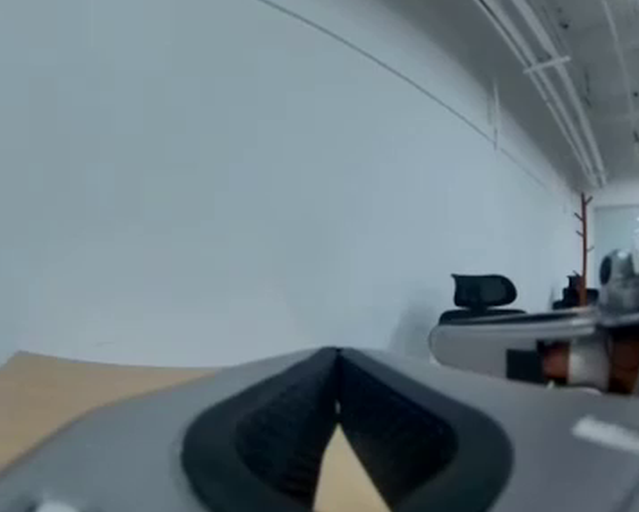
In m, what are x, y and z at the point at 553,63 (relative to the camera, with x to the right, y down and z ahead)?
(1.897, -1.475, 1.399)

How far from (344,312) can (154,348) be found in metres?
0.694

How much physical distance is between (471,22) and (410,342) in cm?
288.6

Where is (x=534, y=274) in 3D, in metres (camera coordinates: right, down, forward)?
(2.223, 0.255, 2.387)

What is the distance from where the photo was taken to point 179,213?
29.87 inches

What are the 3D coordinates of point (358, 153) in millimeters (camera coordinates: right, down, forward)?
(173, -448, 1112)

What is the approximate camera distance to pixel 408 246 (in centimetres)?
129.1

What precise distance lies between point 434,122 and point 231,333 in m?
1.528

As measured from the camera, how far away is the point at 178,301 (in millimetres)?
769

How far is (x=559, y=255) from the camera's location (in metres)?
3.047

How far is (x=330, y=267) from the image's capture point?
41.44 inches

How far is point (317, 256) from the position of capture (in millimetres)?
1021

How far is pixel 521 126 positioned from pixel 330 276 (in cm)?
286.5

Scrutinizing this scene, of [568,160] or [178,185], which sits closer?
[178,185]

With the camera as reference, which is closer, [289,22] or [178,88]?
[178,88]

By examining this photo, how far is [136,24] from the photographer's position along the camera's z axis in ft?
1.987

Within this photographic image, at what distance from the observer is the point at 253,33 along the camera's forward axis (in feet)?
2.701

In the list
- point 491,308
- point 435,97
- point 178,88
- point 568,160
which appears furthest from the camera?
point 568,160

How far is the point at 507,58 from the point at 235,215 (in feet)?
11.099

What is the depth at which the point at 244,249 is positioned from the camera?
87.3 centimetres

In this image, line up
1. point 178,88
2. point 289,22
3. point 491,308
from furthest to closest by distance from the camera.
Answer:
point 491,308, point 289,22, point 178,88

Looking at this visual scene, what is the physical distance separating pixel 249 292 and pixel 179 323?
0.787 feet
